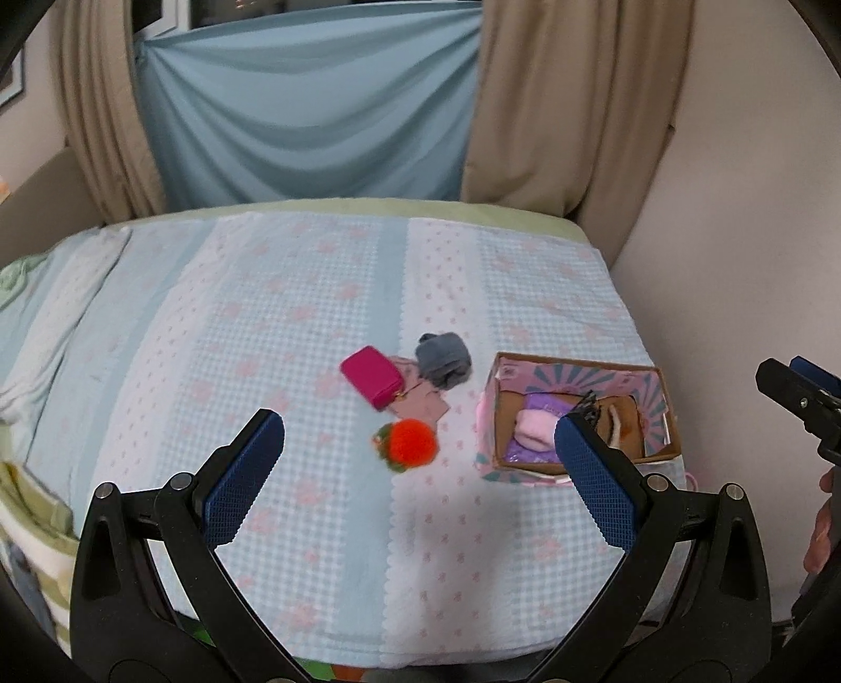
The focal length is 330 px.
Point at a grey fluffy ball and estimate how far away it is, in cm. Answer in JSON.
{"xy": [443, 356], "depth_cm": 51.4}
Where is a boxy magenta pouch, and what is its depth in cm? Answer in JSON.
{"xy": [370, 378], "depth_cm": 51.0}
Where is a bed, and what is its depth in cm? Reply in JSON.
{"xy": [295, 314], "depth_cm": 62.3}
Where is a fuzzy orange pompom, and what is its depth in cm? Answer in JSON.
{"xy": [413, 441], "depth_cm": 45.6}
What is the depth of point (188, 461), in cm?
41.0
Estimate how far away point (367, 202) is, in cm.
90.4
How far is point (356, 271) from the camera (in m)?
0.706
